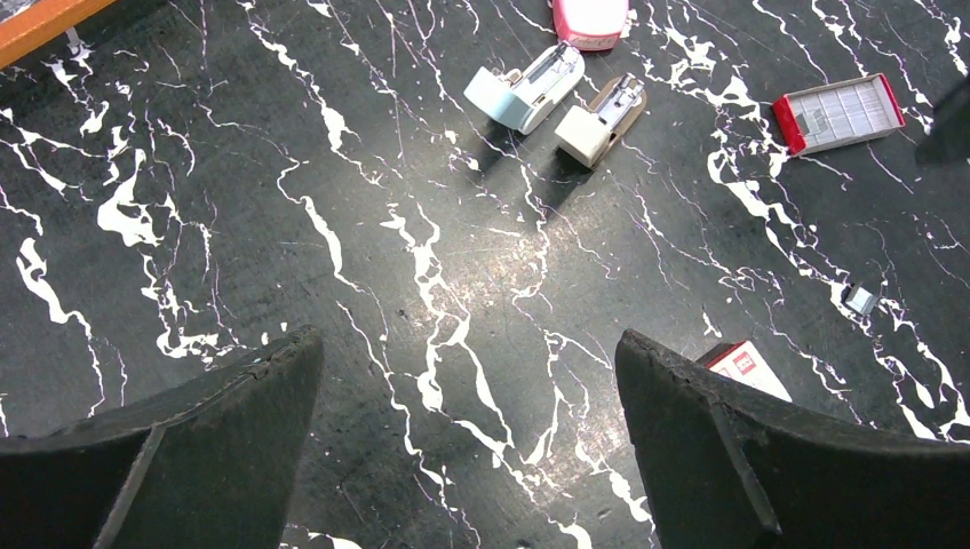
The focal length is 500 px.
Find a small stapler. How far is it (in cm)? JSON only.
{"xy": [590, 128], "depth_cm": 22.0}
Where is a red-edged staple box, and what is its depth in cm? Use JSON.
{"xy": [836, 114], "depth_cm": 30.2}
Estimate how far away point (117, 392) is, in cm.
25.3
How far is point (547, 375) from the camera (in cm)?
26.7
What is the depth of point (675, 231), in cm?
28.8
